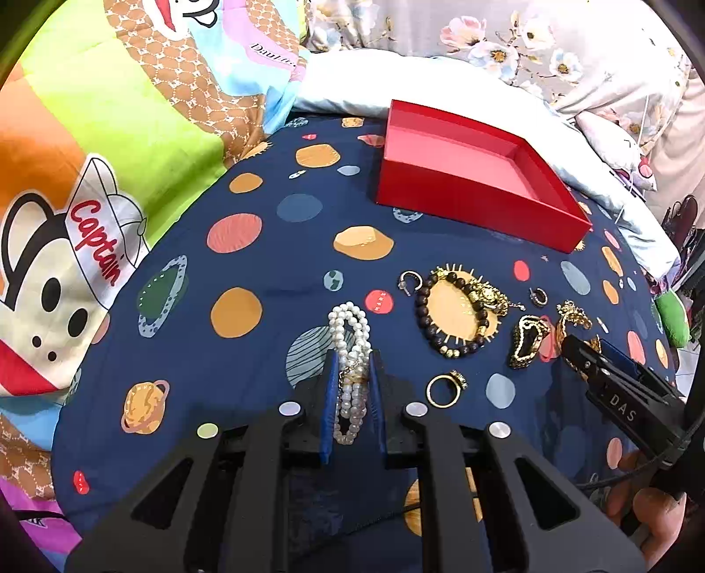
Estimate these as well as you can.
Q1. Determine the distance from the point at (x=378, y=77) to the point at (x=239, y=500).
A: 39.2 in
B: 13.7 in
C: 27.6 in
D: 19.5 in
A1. C

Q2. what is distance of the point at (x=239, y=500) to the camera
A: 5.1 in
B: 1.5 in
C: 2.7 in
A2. B

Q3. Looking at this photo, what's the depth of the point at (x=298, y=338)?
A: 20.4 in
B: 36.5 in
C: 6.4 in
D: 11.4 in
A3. C

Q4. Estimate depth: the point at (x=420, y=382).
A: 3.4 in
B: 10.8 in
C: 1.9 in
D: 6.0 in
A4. D

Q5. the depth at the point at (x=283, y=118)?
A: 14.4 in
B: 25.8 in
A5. A

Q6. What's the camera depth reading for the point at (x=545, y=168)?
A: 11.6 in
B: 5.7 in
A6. A

